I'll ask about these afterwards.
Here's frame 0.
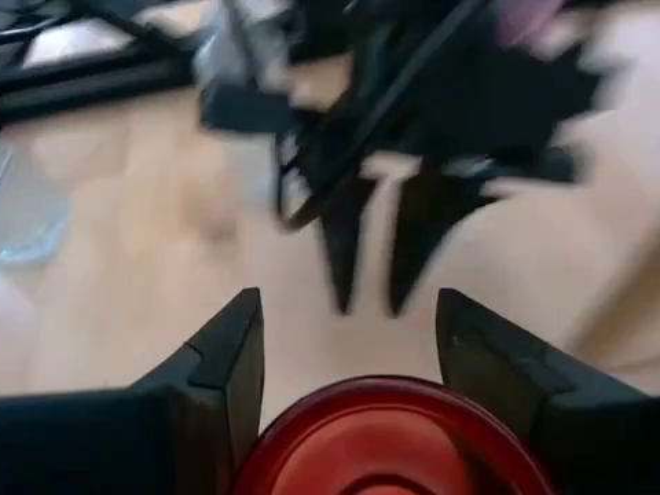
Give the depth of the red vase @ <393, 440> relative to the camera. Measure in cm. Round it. Around 6 cm
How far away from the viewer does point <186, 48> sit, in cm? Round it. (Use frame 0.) Around 42 cm
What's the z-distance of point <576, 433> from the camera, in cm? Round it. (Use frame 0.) Around 5 cm
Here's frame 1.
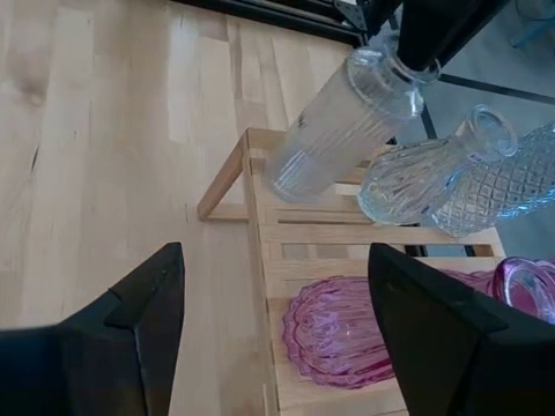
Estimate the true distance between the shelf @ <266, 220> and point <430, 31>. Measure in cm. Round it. Around 16 cm
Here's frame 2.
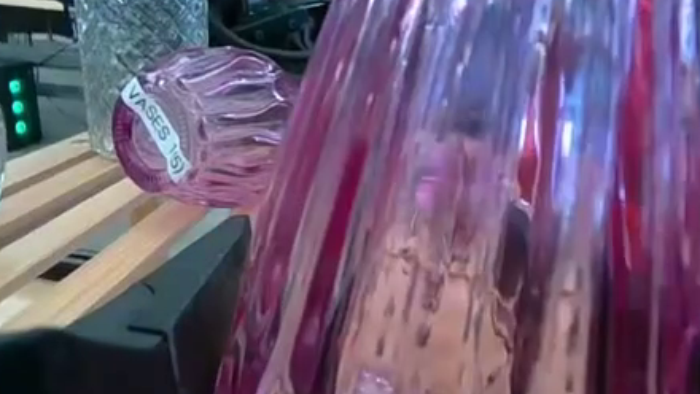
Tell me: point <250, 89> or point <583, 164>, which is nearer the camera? Point <583, 164>
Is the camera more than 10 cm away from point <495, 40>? No
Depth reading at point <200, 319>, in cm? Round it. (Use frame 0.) Around 28 cm
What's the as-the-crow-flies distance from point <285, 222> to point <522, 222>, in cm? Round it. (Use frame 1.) Around 228 cm
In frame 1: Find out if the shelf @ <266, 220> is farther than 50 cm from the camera No
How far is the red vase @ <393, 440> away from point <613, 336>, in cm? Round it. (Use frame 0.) Around 20 cm
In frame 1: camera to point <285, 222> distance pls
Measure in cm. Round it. Around 29 cm
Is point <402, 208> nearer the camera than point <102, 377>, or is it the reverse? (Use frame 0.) Point <402, 208>
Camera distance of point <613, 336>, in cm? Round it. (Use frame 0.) Around 22 cm
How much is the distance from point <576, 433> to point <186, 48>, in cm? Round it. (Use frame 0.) Around 46 cm
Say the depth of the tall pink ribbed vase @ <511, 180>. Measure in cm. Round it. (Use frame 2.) Around 7 cm
